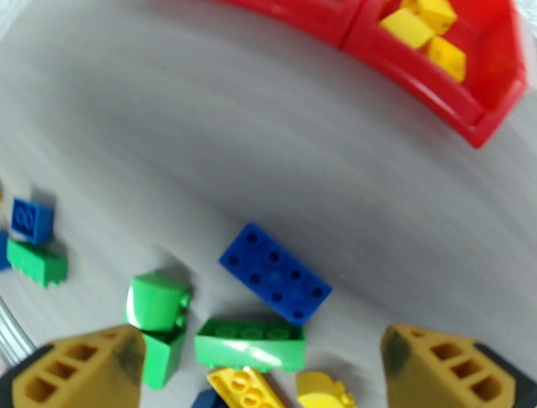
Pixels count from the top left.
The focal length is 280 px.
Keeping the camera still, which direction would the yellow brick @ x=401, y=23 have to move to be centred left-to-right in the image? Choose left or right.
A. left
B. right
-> A. left
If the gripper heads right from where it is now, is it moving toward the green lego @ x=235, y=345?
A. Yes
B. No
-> B. No
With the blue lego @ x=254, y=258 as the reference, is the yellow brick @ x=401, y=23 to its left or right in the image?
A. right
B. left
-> A. right
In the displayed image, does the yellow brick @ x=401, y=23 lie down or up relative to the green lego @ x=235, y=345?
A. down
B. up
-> B. up
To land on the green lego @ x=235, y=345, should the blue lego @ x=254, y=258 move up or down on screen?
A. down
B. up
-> A. down
